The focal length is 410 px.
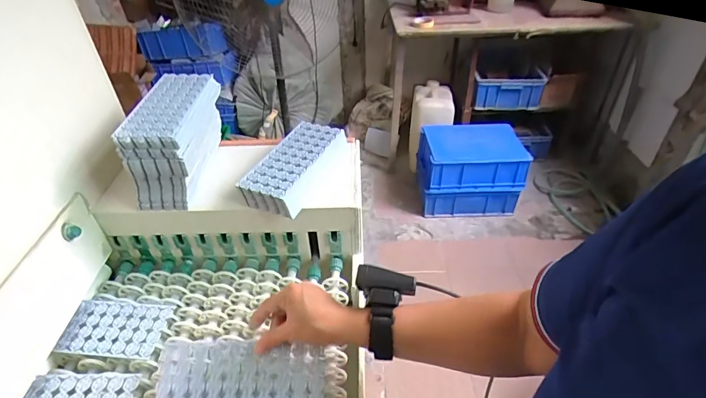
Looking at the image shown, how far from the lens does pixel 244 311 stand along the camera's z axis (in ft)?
2.000

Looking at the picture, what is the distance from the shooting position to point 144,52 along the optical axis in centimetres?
244.3

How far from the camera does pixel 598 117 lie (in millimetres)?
2106

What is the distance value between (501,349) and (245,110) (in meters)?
2.318

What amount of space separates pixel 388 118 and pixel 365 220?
62.1 cm

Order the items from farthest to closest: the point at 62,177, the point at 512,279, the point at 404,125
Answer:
the point at 404,125
the point at 512,279
the point at 62,177

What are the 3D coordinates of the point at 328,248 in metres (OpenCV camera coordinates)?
(-0.041, 0.081, 0.683)

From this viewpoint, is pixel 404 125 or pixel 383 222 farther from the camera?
pixel 404 125

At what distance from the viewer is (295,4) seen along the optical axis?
2.095 metres

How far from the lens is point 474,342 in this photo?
16.98 inches

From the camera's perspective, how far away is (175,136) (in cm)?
55.6

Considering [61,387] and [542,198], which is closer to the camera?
[61,387]

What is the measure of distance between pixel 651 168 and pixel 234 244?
182.1 cm

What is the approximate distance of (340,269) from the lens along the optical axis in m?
0.676

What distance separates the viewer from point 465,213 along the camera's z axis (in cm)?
199.9

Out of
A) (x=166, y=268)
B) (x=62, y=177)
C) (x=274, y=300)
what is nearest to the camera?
(x=274, y=300)

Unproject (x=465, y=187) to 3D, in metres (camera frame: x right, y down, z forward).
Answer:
(0.514, -0.054, 1.879)

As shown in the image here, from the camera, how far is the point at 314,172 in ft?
2.128

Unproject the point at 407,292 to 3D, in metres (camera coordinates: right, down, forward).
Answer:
(0.065, 0.111, 0.489)

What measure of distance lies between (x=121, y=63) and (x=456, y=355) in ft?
8.862

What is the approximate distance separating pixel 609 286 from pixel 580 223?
6.600ft

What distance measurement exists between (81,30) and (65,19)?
30mm

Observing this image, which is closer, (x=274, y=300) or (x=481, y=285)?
(x=274, y=300)
